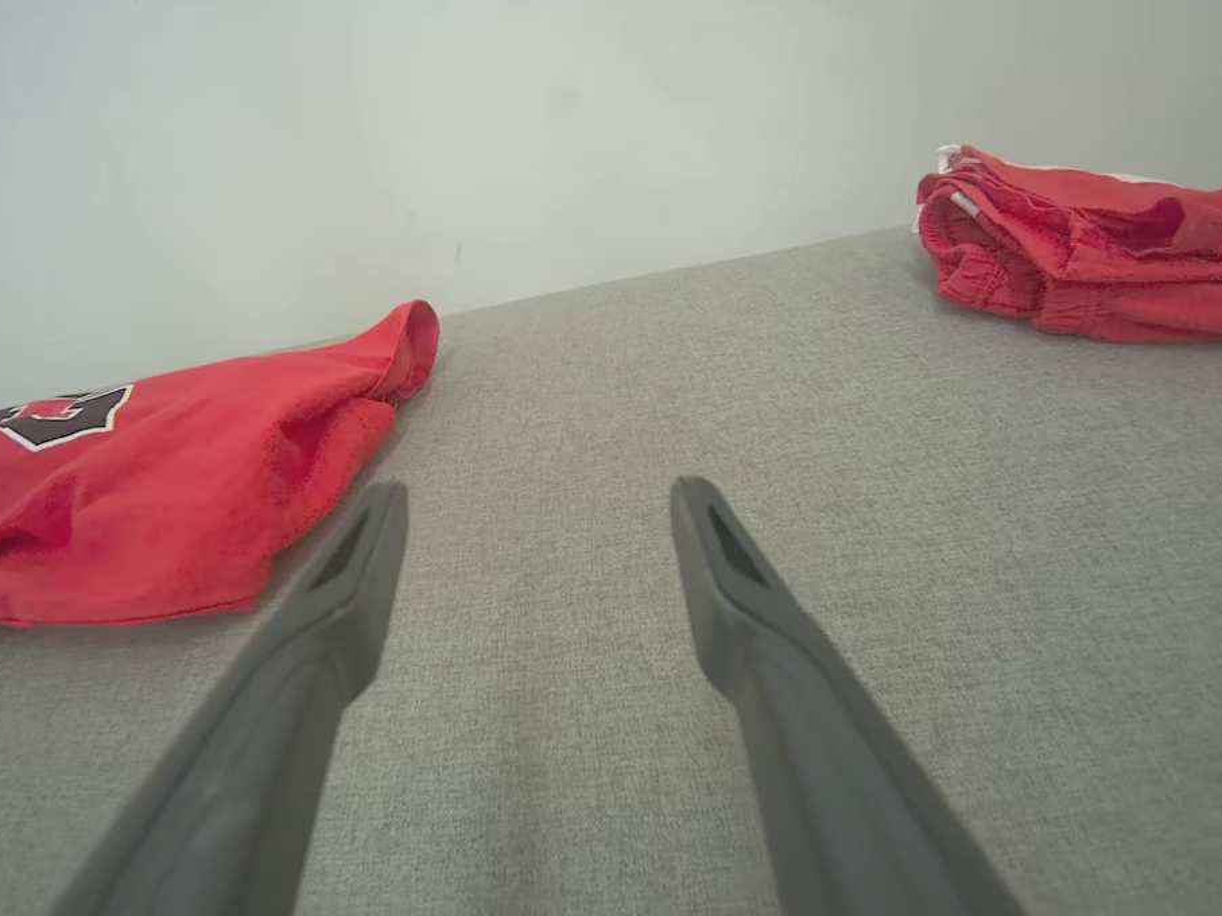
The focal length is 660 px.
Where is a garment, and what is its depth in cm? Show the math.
Pixel: (1133, 260)
Edge pixels: (1162, 341), (1177, 187)
Apparent size = sqrt((1177 - 1162)^2 + (341 - 187)^2) = 155 px
Actual size ≈ 5.7 cm
Distance from the camera = focal length * actual size / apparent size = 660 * 5.7 / 155 = 24.3 cm
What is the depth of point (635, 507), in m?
0.23
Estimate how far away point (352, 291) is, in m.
0.62
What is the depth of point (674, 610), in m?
0.20
